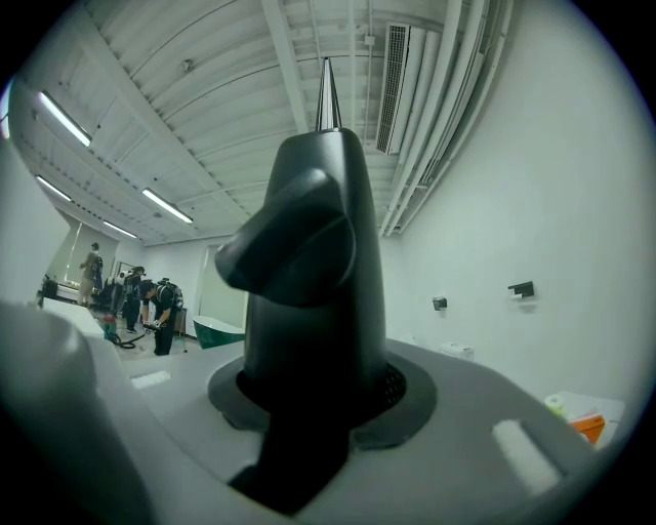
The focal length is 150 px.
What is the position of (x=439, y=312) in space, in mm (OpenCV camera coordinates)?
(1409, 685, 1591)

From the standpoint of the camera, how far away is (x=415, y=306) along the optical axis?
2.220m

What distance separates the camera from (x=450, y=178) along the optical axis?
52.30 inches

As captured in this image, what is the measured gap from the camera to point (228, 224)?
3.142m

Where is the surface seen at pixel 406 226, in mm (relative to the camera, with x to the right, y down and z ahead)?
(1510, -559, 2635)

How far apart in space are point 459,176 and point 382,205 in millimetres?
1442

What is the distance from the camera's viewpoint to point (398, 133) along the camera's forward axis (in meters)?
1.181

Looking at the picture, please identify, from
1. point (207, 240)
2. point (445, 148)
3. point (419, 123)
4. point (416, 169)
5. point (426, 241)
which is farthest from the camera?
point (207, 240)

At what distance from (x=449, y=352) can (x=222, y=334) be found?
9.730ft

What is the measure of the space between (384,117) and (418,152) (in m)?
0.472

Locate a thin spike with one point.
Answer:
[326,86]

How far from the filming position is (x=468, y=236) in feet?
3.794

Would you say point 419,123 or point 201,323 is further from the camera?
point 201,323

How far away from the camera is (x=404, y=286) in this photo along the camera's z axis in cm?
259.4

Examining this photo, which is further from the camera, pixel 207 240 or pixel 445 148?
pixel 207 240

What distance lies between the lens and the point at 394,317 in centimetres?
243.9

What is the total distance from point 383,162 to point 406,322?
2506 mm

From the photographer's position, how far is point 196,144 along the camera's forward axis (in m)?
1.287
